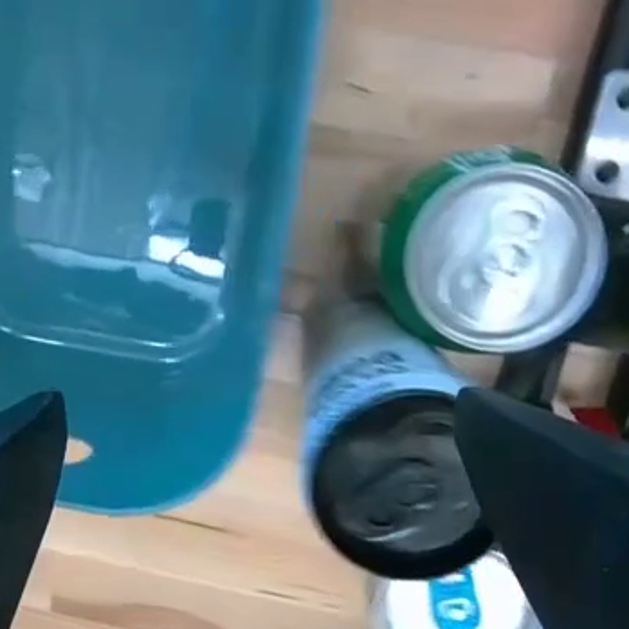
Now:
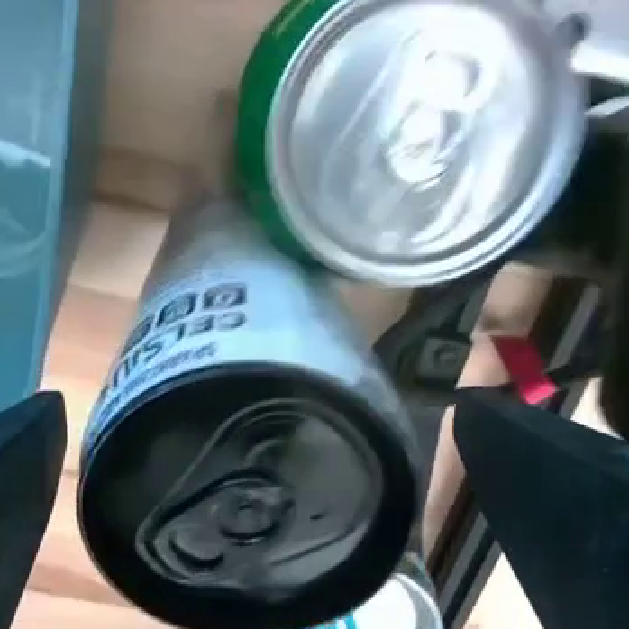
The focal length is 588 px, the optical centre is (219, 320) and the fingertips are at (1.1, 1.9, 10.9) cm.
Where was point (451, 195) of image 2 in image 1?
[524, 294]
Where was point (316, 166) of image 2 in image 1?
[434, 277]
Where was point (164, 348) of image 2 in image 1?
[357, 385]
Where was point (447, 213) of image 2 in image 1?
[522, 305]
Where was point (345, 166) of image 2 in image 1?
[452, 277]
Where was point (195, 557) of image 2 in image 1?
[380, 519]
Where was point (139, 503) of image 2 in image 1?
[343, 483]
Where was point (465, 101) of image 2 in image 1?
[529, 238]
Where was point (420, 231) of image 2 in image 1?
[504, 317]
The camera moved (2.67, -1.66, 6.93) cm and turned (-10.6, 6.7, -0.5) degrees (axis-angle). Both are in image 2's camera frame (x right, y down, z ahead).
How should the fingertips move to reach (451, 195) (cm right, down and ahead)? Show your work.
Match in image 1: (524, 294)
Lens distortion: small
Corrected for the turn = (524, 294) rotated by (10.6, -6.7, 0.5) degrees = (448, 189)
Parallax in y = 189 - 195 = -6 px, too small to triangulate
Depth by eye ≈ 10.8 cm
Right of the camera = (x - centre x) * depth / focal length = (451 - 219) * 10.8 / 588 = 4.3 cm
Down from the camera = (y - centre y) * depth / focal length = (195 - 320) * 10.8 / 588 = -2.3 cm
From the fingertips = (right, down, depth) - fingertips = (4.3, -2.3, 10.8) - (1.1, 1.9, 10.9) = (3.2, -4.2, -0.1) cm
Is that point where the fingertips would close? no
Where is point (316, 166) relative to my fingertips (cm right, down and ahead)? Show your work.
Match in image 1: (434, 277)
Lens distortion: small
Corrected for the turn = (434, 277) rotated by (10.6, -6.7, 0.5) degrees = (365, 170)
Parallax in x = 365 - 316 = 49 px
Pixels from centre = 365 - 219 = 146 px
Depth = (focal length * move right - pixels from centre * move ahead) / parallax = (588 * 2.67 - 146 * 6.93) / 49 = (1569.96 - 1011.78) / 49 = 558.18 / 49 = 11.4 cm
Right of the camera = (x - centre x) * depth / focal length = (316 - 219) * 11.4 / 588 = 1.9 cm
Down from the camera = (y - centre y) * depth / focal length = (166 - 320) * 11.4 / 588 = -3.0 cm
From the fingertips = (right, down, depth) - fingertips = (1.9, -3.0, 11.4) - (1.1, 1.9, 10.9) = (0.8, -4.9, 0.5) cm
Is that point where the fingertips would close? no
